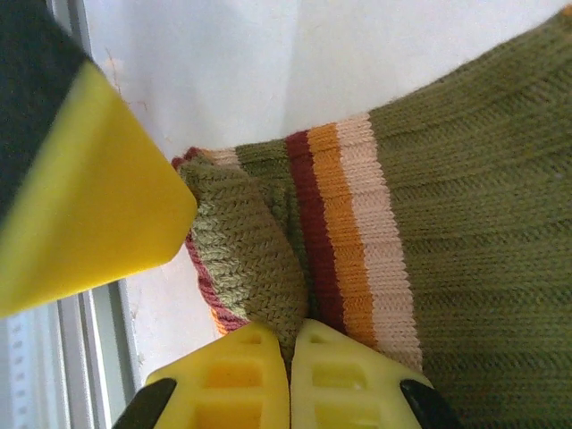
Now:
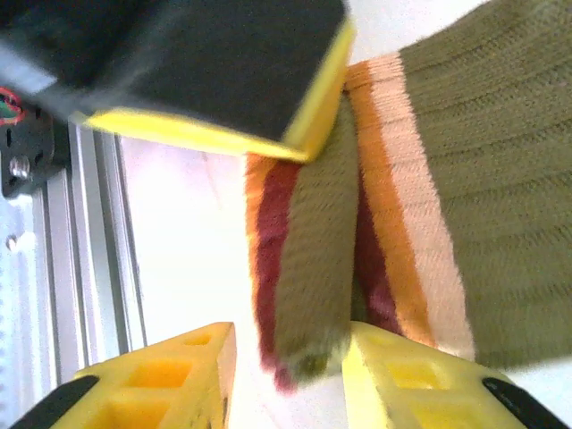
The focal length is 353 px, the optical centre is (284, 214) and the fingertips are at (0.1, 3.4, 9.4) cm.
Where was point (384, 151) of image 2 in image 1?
[356, 228]
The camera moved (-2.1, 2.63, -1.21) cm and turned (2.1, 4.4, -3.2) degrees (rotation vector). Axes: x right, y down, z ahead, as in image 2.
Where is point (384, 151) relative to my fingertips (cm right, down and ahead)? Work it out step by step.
Same point in image 1: (356, 228)
Lens distortion: small
Corrected for the turn = (356, 228) rotated by (-2.1, -4.4, 3.2) degrees = (327, 244)
Disparity in y = 244 - 151 = 93 px
Pixels from centre = 244 - 214 = 30 px
Depth = (focal length * move down - pixels from centre * move ahead) / disparity = (353 * 2.63 - 30 * (-1.21)) / 93 = (928.39 - (-36.3)) / 93 = 964.69 / 93 = 10.4 cm
Right of the camera = (x - centre x) * depth / focal length = (384 - 284) * 10.4 / 353 = 2.9 cm
Down from the camera = (y - centre y) * depth / focal length = (151 - 214) * 10.4 / 353 = -1.9 cm
From the fingertips = (right, down, depth) - fingertips = (2.9, -1.9, 10.4) - (0.1, 3.4, 9.4) = (2.8, -5.3, 1.0) cm
Between the fingers? no
